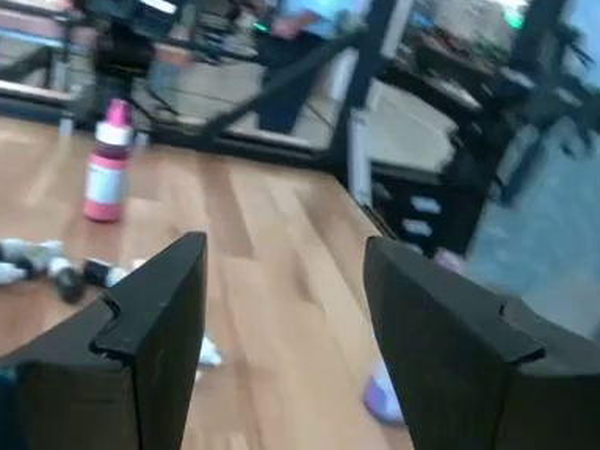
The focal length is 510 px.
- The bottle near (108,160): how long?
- 12.3 cm end to end.
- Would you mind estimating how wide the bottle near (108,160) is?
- Just about 3.6 cm.
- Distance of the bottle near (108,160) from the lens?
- The depth is 48.6 cm.
